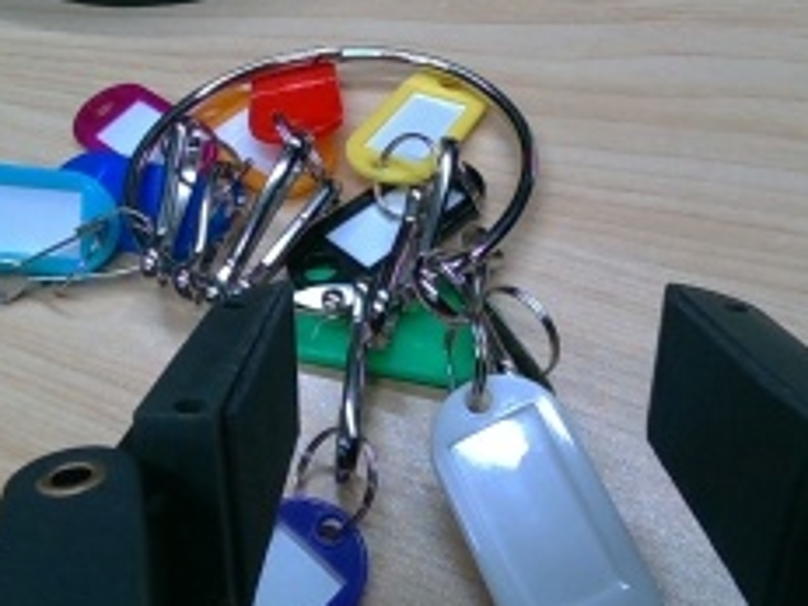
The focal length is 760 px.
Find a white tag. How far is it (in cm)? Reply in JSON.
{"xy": [561, 569], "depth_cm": 10.9}
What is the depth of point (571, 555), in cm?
10.9
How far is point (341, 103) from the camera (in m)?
0.189
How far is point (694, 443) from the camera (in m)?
0.088
